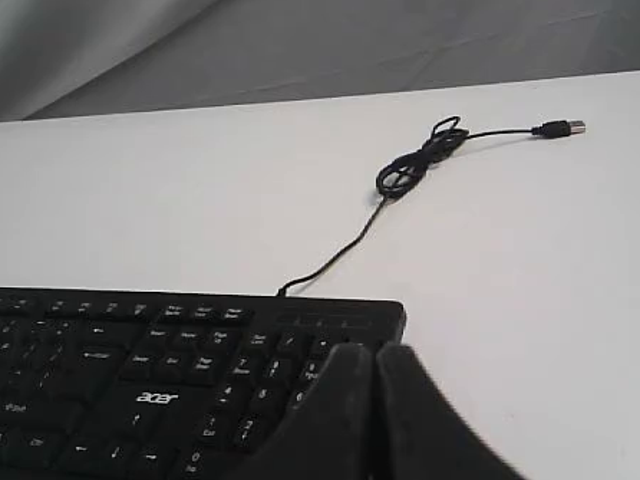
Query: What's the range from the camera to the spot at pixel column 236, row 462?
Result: 12.5 inches.
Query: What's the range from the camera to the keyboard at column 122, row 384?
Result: 14.9 inches.
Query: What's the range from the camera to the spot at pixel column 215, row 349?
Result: 15.1 inches.
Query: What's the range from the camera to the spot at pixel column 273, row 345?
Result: 14.9 inches.
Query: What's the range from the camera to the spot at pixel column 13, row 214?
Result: 24.5 inches.
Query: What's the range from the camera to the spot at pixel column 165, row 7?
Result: 41.7 inches.
